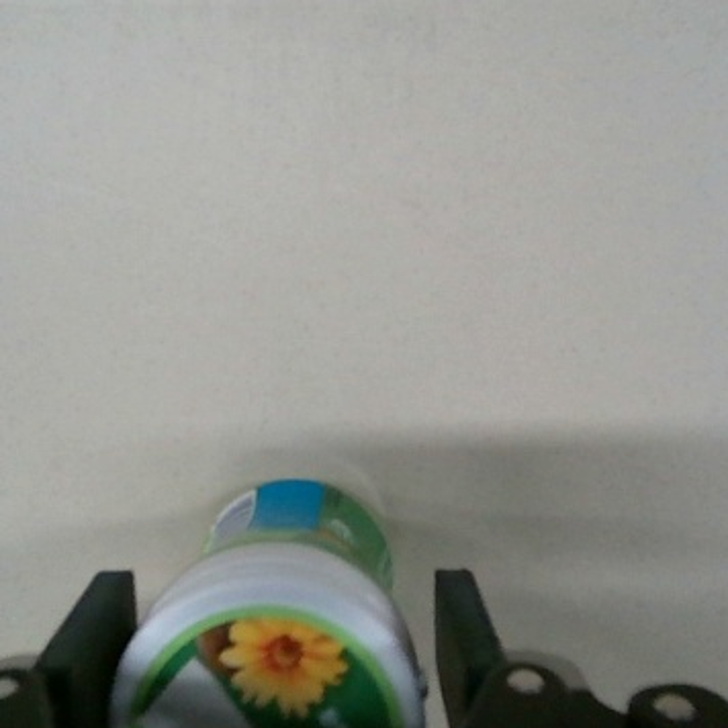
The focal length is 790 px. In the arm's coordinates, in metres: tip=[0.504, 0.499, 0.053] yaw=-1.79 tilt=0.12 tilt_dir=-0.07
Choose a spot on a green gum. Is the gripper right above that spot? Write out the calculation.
Green gum: pixel (275, 694)
Spot straight below the gripper: (287, 596)
Offset right in the picture ≈ 0.000 m
Offset up in the picture ≈ -0.008 m
Picture right, in the arm's axes = (cos(yaw), sin(yaw)) = (cos(-1.79), sin(-1.79)) = (-0.217, -0.976)
Picture up, in the arm's axes = (-sin(yaw), cos(yaw)) = (0.976, -0.217)
Move = offset right × picture right + offset up × picture up = 0.000 × (-0.217, -0.976) + (-0.008) × (0.976, -0.217) = (-0.008, 0.002) m
Goal = tip + move = (0.504, 0.499) + (-0.008, 0.002) = (0.496, 0.501) m
Distance to move = √((-0.008)² + 0.002²) = 0.008 m
Lined up (within 0.02 m)? 0.008 < 0.02, so yes
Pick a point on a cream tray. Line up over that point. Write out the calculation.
Cream tray: pixel (287, 142)
Spot straight below the gripper: (287, 596)
Offset right in the picture ≈ -0.003 m
Offset up in the picture ≈ 0.102 m
Picture right, in the arm's axes = (cos(yaw), sin(yaw)) = (cos(-1.79), sin(-1.79)) = (-0.217, -0.976)
Picture up, in the arm's axes = (-sin(yaw), cos(yaw)) = (0.976, -0.217)
Move = offset right × picture right + offset up × picture up = -0.003 × (-0.217, -0.976) + 0.102 × (0.976, -0.217) = (0.100, -0.019) m
Goal = tip + move = (0.504, 0.499) + (0.100, -0.019) = (0.604, 0.480) m
Distance to move = √(0.100² + (-0.019)²) = 0.102 m
Lined up already (within 0.02 m)? 0.102 ≥ 0.02, so no
